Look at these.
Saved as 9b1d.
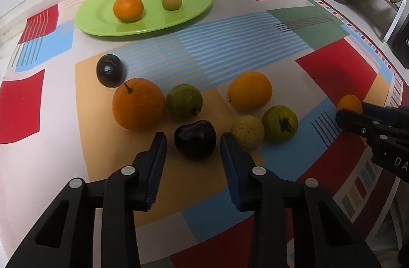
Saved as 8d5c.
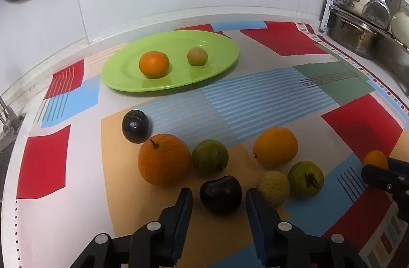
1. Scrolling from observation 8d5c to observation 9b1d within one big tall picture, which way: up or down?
Down
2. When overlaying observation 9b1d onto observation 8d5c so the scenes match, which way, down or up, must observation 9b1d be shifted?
Down
